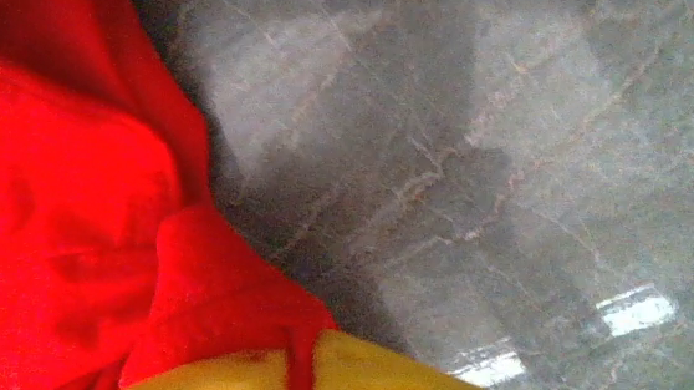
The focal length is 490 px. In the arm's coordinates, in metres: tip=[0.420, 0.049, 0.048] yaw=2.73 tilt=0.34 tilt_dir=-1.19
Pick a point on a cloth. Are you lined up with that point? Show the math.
Cloth: pixel (74, 267)
Going straight down, the gripper lands at: (331, 285)
Error right in the image ≈ -0.055 m
Error up in the image ≈ 0.010 m
Image right, in the arm's axes = (cos(yaw), sin(yaw)) = (cos(2.73), sin(2.73)) = (-0.916, 0.400)
Image up, in the arm's axes = (-sin(yaw), cos(yaw)) = (-0.400, -0.916)
Move = error right · image right + error up · image up = -0.055 · (-0.916, 0.400) + 0.010 · (-0.400, -0.916) = (0.046, -0.031) m
New position = tip + move = (0.420, 0.049) + (0.046, -0.031) = (0.466, 0.018) m
Length of the move = √(0.046² + (-0.031)²) = 0.055 m
Lined up (within 0.02 m)? 0.055 ≥ 0.02, so no
